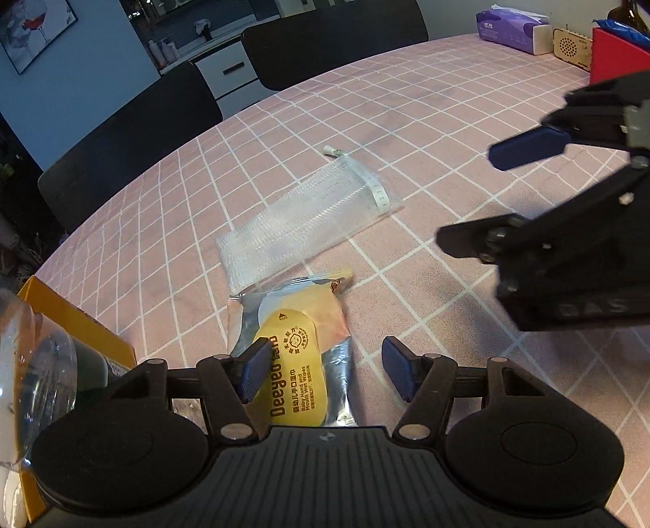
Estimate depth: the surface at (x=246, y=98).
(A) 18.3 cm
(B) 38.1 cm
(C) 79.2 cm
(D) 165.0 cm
D
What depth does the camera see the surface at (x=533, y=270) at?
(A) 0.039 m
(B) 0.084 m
B
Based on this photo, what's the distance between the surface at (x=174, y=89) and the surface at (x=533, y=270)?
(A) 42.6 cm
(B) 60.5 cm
B
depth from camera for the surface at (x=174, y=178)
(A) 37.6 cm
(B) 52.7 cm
A
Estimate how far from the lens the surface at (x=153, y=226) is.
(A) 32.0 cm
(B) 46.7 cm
A
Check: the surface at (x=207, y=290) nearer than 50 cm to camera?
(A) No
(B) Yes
B
